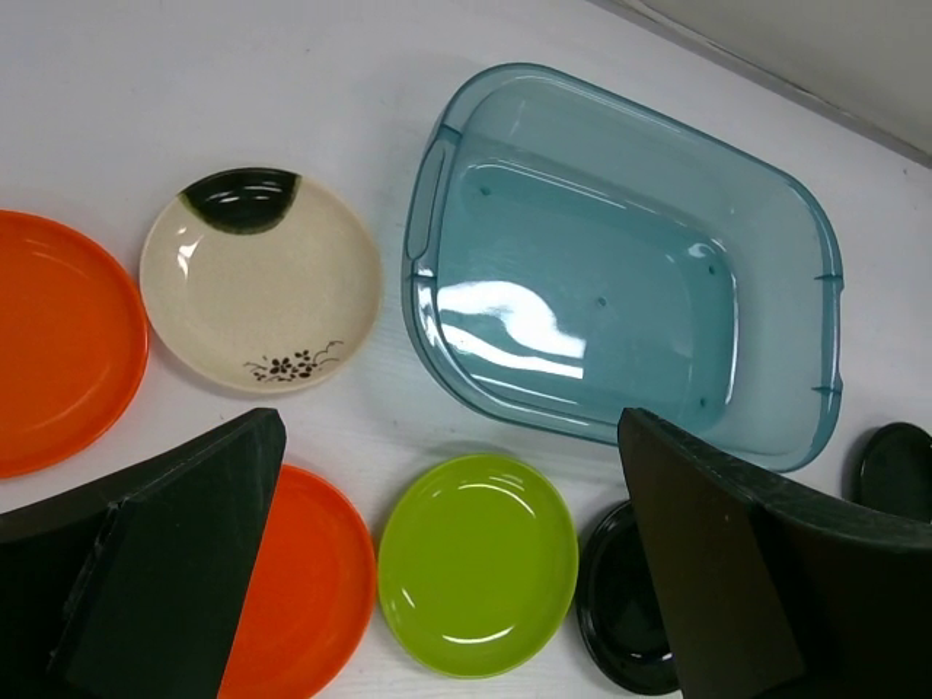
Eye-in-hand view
**Question:** do i go right to grab the cream plate seen at <259, 270>?
**Answer:** nope

**Question:** How much farther forward along the gripper's axis is the orange plate seen at <73, 316> than the fingertips? Report lengths in cm. Roughly is fine.
**Answer:** 15 centimeters

**Question:** to reach the orange plate seen at <73, 316> do the jaws go right?
**Answer:** nope

**Question:** If the gripper moves 37 centimeters in the direction it points, is it still short of the cream plate seen at <259, 270>, or not?
**Answer:** nope

